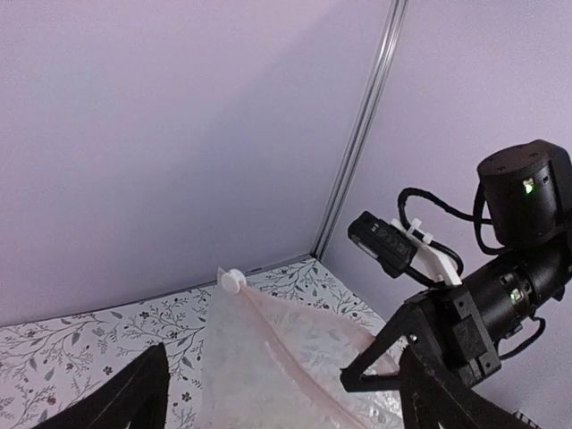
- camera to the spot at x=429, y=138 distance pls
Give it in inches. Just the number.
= 24.4
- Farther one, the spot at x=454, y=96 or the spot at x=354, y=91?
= spot at x=354, y=91
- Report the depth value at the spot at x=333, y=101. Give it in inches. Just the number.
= 25.5
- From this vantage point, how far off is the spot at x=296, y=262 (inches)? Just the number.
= 32.8
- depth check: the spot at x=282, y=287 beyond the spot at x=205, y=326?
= Yep.
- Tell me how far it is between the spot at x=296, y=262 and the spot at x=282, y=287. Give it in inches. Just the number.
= 4.9
